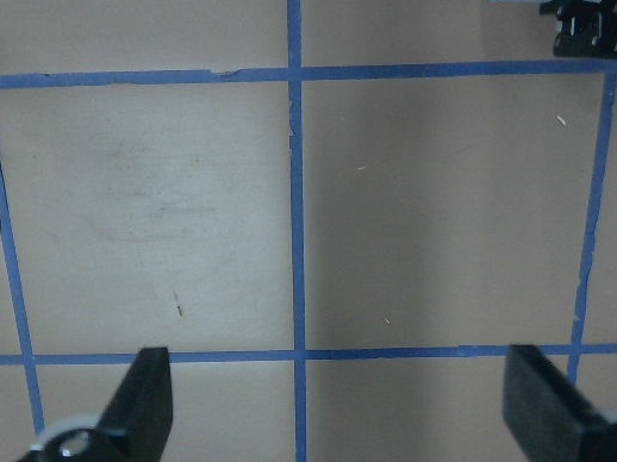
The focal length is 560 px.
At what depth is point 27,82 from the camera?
0.419 metres

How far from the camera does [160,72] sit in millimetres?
418

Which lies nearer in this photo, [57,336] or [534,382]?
[534,382]

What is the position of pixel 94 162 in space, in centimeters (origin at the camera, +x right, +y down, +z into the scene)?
(-17.0, -5.4, 43.8)

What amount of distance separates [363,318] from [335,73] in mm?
205

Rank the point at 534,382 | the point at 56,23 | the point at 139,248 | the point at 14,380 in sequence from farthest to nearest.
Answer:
the point at 14,380 > the point at 139,248 > the point at 56,23 > the point at 534,382

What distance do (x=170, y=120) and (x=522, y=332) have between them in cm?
34.4

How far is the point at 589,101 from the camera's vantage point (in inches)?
16.91

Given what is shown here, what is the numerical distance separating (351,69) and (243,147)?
10.2cm

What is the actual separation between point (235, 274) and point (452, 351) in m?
0.200

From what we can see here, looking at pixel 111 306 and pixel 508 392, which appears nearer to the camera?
pixel 508 392

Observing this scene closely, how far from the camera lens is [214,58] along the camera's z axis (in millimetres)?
416

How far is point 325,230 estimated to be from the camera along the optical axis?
18.00 inches

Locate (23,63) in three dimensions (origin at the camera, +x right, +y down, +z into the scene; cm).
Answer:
(-21.6, -12.7, 41.5)

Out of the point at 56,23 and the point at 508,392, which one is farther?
the point at 56,23

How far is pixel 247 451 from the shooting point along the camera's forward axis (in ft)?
1.699

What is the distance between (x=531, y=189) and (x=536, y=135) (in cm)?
4.4

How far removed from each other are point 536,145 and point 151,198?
1.010 feet

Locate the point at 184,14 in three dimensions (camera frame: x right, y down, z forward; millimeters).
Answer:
(-92, -160, 407)

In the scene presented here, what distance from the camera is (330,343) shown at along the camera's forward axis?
1.596 ft

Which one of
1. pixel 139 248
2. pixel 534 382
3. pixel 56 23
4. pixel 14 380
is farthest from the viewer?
pixel 14 380

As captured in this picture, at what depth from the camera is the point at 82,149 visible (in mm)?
434

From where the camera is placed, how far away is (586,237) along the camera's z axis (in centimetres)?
46.2
